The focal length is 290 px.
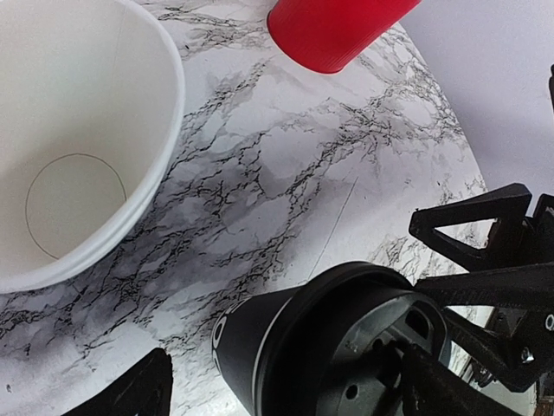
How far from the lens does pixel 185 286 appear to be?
175mm

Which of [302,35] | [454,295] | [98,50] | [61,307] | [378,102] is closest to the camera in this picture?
[98,50]

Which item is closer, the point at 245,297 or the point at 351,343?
the point at 351,343

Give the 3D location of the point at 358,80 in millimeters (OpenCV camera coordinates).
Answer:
(91, -158, 314)

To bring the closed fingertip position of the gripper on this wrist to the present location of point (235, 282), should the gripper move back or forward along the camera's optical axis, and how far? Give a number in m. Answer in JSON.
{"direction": "forward", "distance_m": 0.099}

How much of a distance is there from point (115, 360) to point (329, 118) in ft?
0.873

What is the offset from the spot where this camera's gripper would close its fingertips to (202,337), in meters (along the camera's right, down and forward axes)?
(-0.052, 0.026, 0.079)

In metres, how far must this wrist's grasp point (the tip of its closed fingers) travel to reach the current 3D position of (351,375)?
0.025

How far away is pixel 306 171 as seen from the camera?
24.2 cm

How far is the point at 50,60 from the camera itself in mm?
70

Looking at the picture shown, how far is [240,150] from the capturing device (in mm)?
216

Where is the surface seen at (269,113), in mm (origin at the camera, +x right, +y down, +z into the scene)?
(-11, -85, 238)

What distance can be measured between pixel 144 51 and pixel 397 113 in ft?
1.104

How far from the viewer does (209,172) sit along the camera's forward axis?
0.656 feet

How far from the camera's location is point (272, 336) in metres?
0.083

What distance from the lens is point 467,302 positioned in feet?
0.316

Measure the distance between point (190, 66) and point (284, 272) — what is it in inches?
7.09

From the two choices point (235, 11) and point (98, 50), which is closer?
point (98, 50)

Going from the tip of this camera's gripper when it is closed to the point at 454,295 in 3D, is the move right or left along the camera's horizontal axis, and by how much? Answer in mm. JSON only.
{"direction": "right", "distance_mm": 67}

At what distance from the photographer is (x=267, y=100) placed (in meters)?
0.240

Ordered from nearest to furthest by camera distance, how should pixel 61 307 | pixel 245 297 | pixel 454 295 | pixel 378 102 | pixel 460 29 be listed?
pixel 454 295, pixel 61 307, pixel 245 297, pixel 378 102, pixel 460 29

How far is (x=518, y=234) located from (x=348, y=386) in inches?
5.75

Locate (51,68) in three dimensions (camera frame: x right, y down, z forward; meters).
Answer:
(-0.084, -0.052, 0.074)

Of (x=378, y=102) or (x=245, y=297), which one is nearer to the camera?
(x=245, y=297)

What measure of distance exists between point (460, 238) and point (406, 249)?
0.134 metres

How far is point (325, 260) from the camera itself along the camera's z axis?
231mm

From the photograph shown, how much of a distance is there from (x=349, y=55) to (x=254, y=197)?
7.01 inches
